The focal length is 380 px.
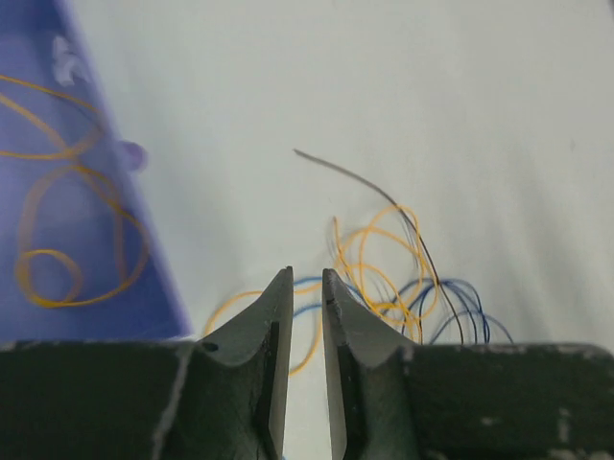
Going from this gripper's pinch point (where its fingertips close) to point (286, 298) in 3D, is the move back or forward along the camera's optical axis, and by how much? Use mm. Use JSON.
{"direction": "back", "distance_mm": 37}

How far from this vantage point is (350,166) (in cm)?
32.6

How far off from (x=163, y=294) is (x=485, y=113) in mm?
358

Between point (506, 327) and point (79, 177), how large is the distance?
1.269ft

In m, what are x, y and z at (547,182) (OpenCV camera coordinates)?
(0.262, -0.056, 0.410)

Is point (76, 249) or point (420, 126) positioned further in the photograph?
point (420, 126)

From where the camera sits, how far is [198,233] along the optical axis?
274 millimetres

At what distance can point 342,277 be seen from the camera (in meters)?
0.31

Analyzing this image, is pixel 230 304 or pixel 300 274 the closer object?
pixel 230 304

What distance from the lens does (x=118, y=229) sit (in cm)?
25.2

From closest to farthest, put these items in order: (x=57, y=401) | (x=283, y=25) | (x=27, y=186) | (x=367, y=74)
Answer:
(x=57, y=401)
(x=27, y=186)
(x=283, y=25)
(x=367, y=74)

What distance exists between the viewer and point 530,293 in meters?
0.38

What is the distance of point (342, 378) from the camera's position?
58 millimetres

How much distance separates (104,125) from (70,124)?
20 millimetres

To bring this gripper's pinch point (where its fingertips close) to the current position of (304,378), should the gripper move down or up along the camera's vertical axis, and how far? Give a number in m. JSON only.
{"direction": "down", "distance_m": 0.094}

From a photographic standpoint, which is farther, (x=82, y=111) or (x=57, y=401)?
(x=82, y=111)

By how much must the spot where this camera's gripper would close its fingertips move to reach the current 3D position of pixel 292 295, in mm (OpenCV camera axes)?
(-4, 3, -26)

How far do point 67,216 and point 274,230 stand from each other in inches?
5.56

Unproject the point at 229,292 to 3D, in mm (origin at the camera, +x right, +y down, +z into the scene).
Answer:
(-59, 44, 277)

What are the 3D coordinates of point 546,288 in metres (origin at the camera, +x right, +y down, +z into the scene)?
(0.248, 0.059, 0.390)

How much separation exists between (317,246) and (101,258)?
0.16 meters

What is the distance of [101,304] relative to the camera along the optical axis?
0.800ft

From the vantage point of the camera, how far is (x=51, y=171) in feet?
0.80

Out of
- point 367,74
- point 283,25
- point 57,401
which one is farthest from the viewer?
point 367,74

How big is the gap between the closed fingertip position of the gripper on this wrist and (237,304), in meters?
0.14

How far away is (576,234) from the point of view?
41.6 centimetres

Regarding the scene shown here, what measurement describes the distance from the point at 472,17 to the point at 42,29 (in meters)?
0.40
